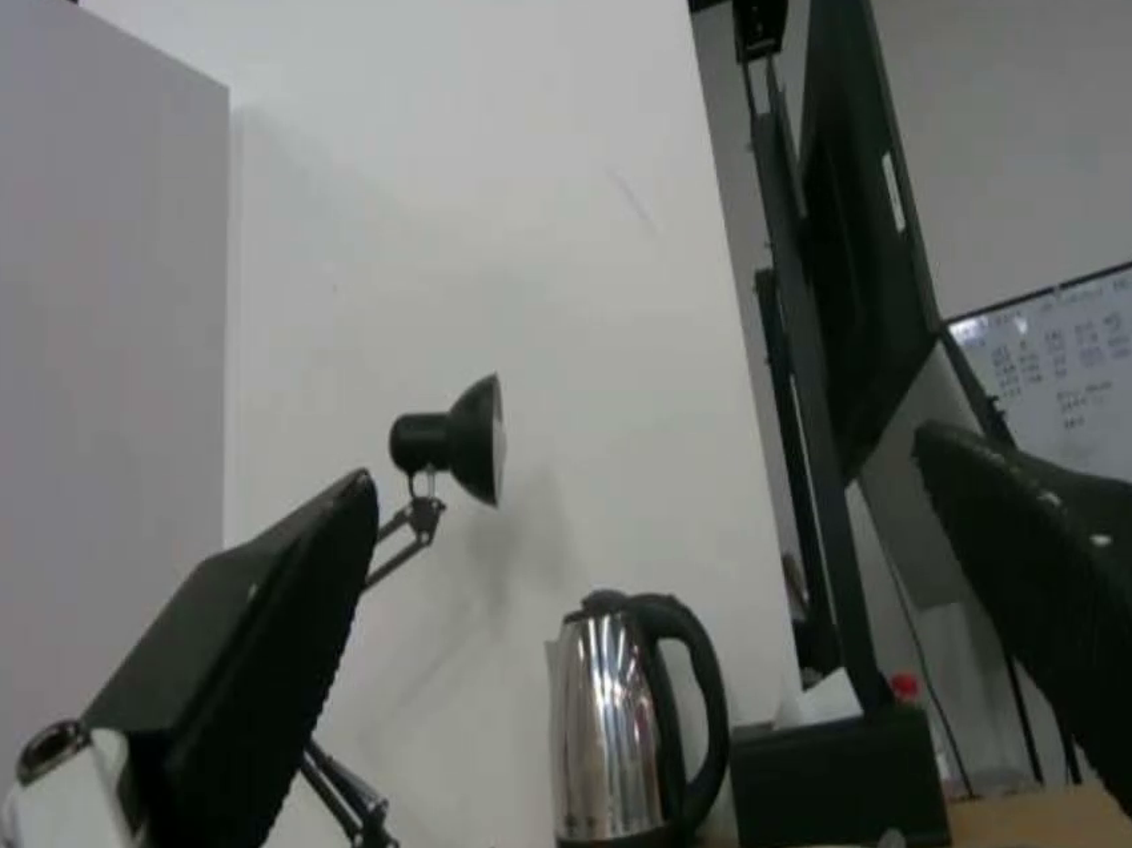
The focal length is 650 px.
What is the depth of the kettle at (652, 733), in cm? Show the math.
True size ≈ 20.4 cm
Opposite edges: (550, 733), (729, 733)
Size in pixels = 729 - 550 = 179 px
Depth = focal length * true size / size in pixels = 650 * 20.4 / 179 = 74.1 cm
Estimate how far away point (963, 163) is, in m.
2.55
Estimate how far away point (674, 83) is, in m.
0.94
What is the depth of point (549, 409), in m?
0.94
